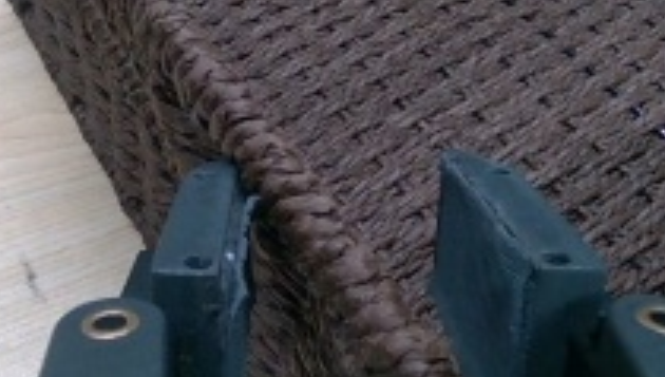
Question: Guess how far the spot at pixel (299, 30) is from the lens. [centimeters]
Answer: 27.1

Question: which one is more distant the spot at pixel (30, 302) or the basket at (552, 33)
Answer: basket at (552, 33)

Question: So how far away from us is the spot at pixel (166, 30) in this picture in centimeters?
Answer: 12.0

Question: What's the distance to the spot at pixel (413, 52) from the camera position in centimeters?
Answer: 27.1

